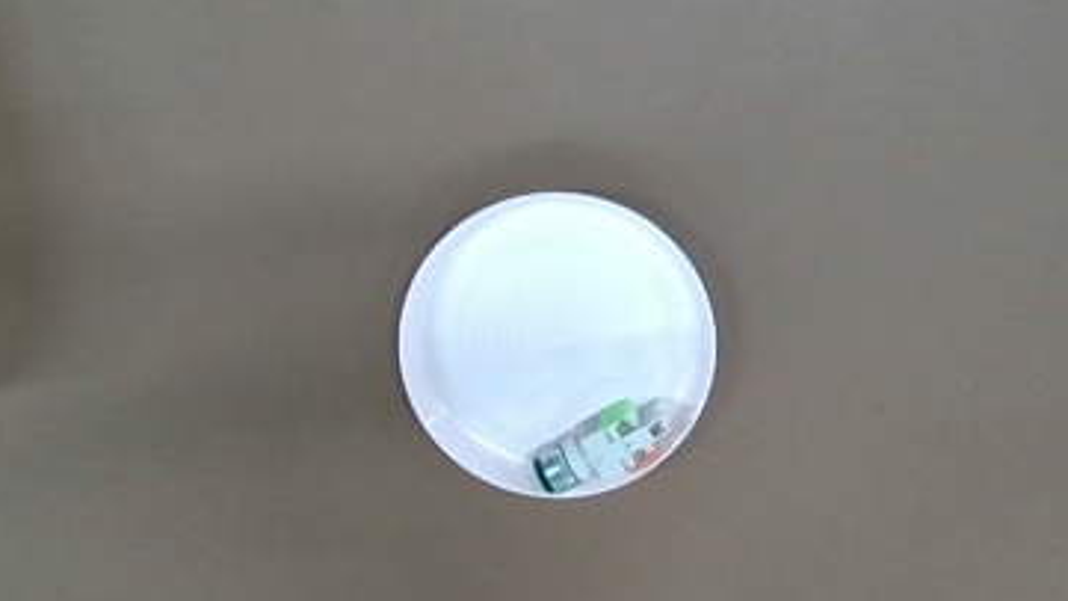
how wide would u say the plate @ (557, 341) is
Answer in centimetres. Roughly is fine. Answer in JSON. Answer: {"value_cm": 18}
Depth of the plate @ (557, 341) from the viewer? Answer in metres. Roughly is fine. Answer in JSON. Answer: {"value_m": 0.68}
